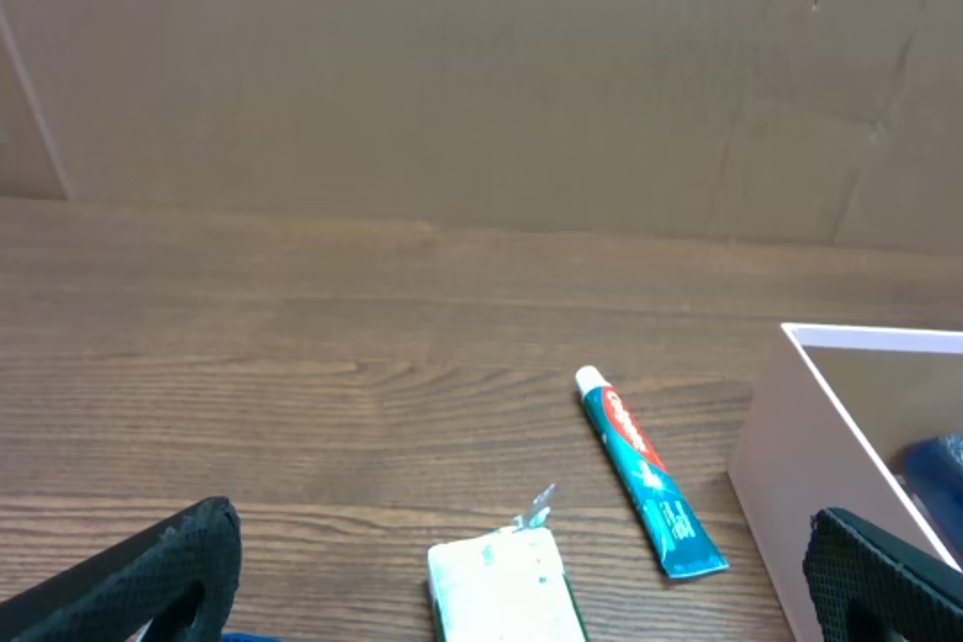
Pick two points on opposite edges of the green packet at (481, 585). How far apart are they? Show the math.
Physical size ≈ 5.5 cm
Edge pixels: (432, 597), (562, 566)
Size in the image = √((562 - 432)² + (597 - 566)²) = 134 px
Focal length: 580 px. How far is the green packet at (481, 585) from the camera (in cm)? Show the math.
Depth = focal length · physical size / size in the image = 580 · 5.5 / 134 = 23.8 cm
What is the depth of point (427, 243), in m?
0.563
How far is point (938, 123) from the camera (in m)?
0.567
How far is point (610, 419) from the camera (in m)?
0.339
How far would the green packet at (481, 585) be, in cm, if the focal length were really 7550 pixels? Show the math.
Depth = focal length · physical size / size in the image = 7550 · 5.5 / 134 = 309.9 cm
